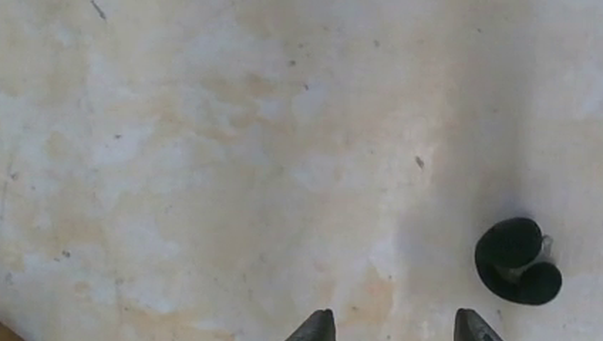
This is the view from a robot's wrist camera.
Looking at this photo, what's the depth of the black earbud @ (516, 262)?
Approximately 16.7 cm.

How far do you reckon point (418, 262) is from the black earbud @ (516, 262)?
Approximately 3.1 cm.

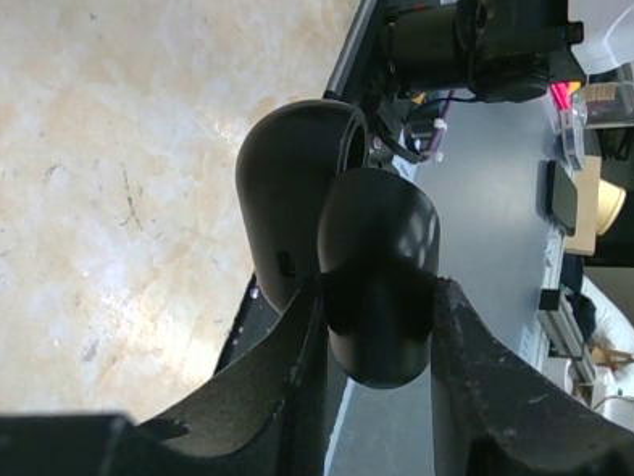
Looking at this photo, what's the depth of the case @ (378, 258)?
Approximately 12.5 cm.

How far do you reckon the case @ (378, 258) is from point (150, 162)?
Approximately 23.0 cm.

